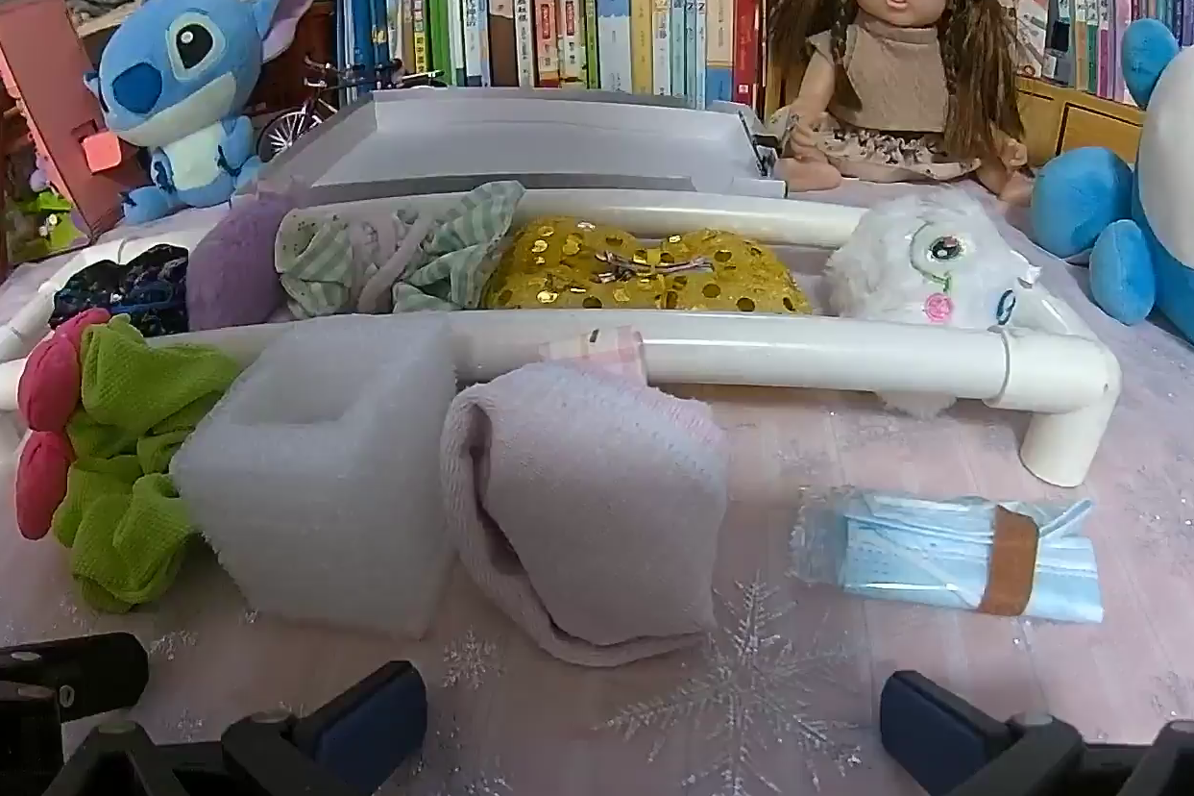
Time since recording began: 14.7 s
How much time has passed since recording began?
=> 14.7 seconds
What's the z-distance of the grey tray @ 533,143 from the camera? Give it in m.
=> 0.448m
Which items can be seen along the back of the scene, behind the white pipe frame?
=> There are a blue plush toy, a small model bicycle, a grey tray, a long-haired doll, a row of books and part of another blue and white plush toy.
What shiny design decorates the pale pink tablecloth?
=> It is decorated with glittery silver snowflakes.
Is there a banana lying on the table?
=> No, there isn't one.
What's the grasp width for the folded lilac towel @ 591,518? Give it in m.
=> 0.059m
